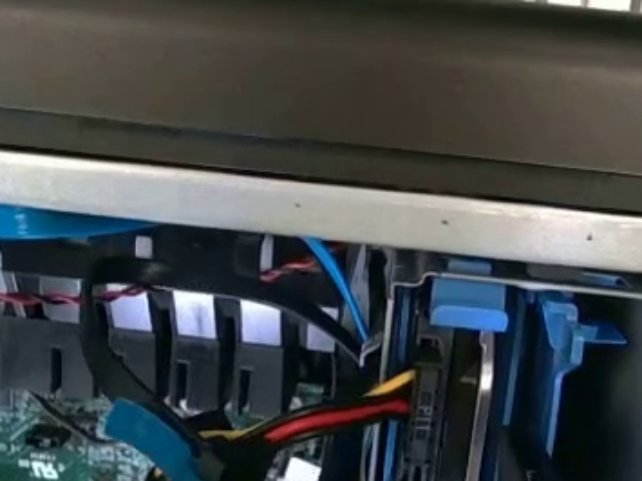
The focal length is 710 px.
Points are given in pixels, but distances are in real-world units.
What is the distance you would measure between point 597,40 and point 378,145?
45mm

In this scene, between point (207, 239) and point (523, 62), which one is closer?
point (523, 62)

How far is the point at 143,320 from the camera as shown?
0.750 ft

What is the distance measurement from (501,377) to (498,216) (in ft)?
0.251

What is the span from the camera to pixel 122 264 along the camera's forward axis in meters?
0.214

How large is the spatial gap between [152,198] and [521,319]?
104 mm

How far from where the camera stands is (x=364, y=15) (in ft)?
0.433

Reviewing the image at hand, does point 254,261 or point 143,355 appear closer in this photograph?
point 254,261

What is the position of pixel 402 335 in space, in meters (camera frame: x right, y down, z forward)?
(0.019, 0.022, 0.163)

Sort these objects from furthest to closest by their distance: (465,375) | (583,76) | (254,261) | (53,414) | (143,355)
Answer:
(53,414)
(143,355)
(254,261)
(465,375)
(583,76)

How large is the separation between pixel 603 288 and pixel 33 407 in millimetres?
267

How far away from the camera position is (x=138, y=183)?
142 millimetres

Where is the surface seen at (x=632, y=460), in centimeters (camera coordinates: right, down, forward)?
(8.6, 6.1, 18.8)

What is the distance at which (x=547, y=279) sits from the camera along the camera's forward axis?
0.151 meters

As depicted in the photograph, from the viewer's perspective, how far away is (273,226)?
14.1cm

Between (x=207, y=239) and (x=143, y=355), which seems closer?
(x=207, y=239)

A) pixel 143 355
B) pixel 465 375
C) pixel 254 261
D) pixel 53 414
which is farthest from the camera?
pixel 53 414

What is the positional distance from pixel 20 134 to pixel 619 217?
11.7 cm

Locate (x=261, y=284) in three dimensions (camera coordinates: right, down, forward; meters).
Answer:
(-0.017, 0.013, 0.210)

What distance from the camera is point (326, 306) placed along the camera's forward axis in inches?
8.44

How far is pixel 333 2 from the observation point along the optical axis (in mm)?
133

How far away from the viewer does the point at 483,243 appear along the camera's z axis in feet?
0.447

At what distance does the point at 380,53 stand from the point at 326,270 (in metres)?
0.091
